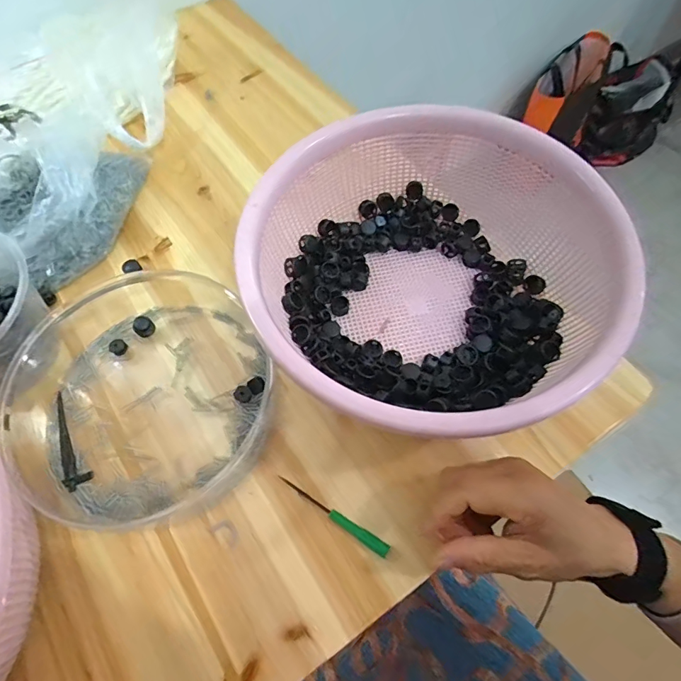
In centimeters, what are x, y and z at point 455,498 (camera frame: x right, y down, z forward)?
(7.1, 9.7, 27.1)

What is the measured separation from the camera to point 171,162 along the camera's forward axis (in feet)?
1.66

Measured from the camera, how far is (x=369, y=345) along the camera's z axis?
0.38 meters

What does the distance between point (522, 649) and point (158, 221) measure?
1.958 feet

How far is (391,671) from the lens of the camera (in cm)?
53.0

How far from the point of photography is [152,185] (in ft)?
1.61

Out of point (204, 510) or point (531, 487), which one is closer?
point (531, 487)

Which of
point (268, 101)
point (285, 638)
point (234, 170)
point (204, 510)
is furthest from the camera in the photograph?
point (268, 101)

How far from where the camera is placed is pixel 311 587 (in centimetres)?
31.1

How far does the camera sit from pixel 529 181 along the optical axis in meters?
0.38

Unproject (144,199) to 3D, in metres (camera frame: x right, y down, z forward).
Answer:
(-0.215, -0.155, 0.483)

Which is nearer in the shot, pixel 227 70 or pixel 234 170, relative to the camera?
pixel 234 170

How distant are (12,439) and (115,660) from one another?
0.19m

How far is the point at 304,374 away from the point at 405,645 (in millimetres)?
456

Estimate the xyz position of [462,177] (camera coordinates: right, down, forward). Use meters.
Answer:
(0.115, -0.153, 0.413)

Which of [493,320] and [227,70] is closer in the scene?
[493,320]

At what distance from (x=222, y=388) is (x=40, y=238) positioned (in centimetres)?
21.9

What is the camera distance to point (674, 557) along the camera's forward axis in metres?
0.29

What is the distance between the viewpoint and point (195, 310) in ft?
1.36

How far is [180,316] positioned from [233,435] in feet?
0.43

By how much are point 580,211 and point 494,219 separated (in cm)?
8.7

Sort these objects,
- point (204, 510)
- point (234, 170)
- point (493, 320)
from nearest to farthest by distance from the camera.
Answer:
point (204, 510) < point (493, 320) < point (234, 170)

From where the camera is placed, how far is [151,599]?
31.1 cm
